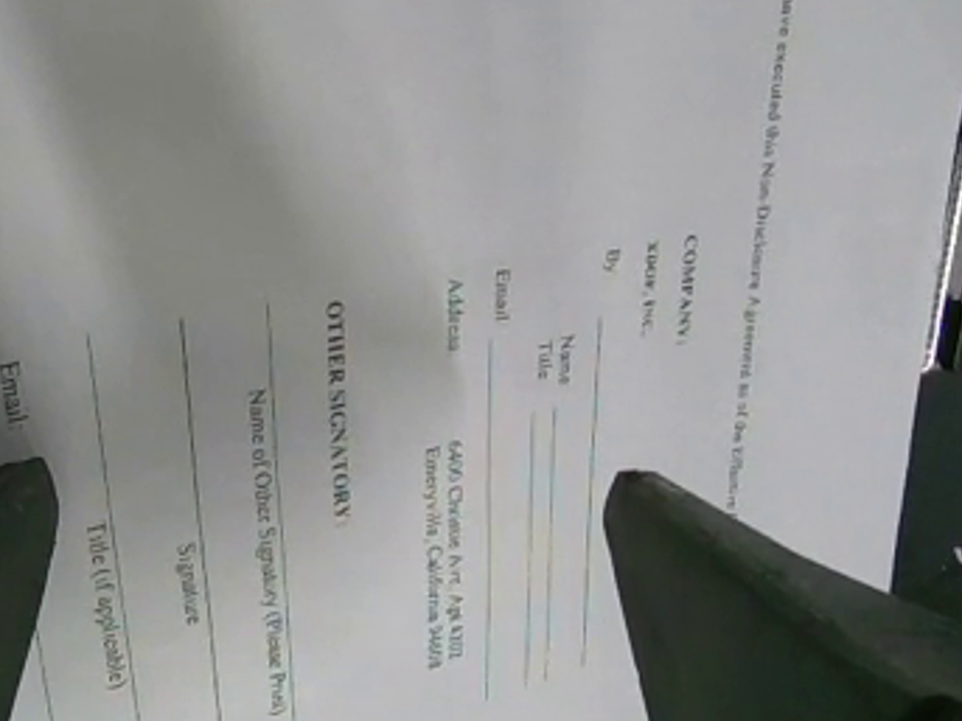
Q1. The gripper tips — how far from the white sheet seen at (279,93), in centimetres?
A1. 5.6 cm

